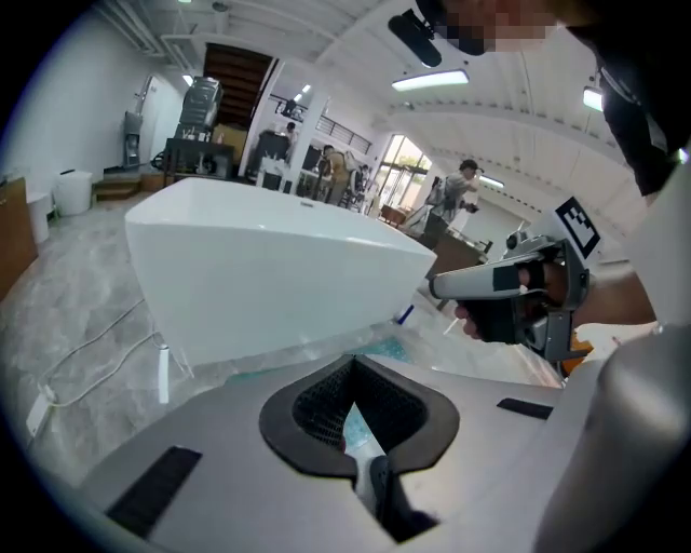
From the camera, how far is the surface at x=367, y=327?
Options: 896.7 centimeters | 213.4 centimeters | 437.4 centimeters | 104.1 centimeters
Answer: 104.1 centimeters
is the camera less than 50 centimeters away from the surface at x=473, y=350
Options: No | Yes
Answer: No
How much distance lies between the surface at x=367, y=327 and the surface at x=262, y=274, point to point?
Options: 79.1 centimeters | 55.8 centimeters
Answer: 79.1 centimeters
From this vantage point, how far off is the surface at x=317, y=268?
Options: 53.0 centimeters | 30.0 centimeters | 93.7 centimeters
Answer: 53.0 centimeters
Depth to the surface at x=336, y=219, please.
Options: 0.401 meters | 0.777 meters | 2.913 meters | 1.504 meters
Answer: 0.777 meters
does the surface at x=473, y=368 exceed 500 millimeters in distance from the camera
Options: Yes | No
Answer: Yes
